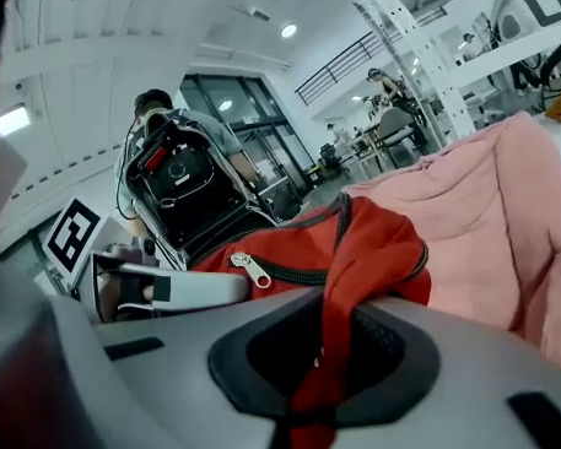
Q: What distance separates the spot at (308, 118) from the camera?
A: Depth: 5.45 m.
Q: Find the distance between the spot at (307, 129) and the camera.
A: The depth is 5.41 m.
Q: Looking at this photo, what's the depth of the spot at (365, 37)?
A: Roughly 3.16 m from the viewpoint.
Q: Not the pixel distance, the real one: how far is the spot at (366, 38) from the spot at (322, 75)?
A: ~1.75 m
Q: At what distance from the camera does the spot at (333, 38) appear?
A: 3.63 m.
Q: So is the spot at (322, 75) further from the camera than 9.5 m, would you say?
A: no
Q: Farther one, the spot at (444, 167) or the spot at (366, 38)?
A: The spot at (366, 38) lies farther out.
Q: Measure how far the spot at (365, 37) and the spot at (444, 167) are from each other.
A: Roughly 5.95 m.
